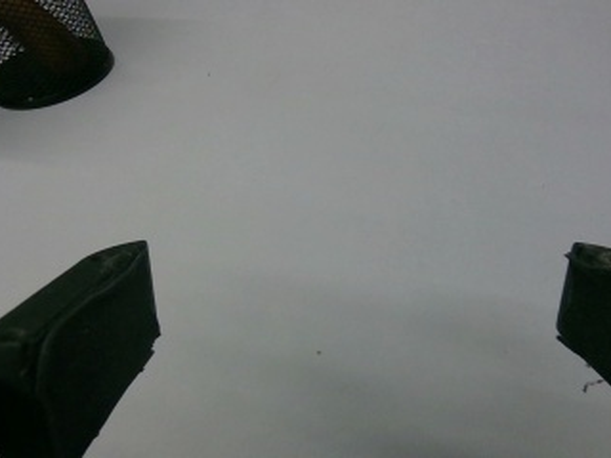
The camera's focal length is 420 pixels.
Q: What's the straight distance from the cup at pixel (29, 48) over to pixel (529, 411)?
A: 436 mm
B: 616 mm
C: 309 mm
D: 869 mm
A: C: 309 mm
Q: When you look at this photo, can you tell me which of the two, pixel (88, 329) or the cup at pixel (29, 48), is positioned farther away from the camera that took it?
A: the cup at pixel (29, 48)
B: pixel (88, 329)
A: A: the cup at pixel (29, 48)
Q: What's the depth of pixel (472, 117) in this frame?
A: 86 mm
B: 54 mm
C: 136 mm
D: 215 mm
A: D: 215 mm
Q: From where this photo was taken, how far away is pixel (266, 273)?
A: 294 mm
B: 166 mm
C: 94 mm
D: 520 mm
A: B: 166 mm
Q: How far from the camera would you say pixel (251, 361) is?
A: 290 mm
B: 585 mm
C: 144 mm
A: C: 144 mm
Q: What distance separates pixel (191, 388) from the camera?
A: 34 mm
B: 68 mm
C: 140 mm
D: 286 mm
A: C: 140 mm
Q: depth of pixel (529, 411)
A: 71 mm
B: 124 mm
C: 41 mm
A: B: 124 mm
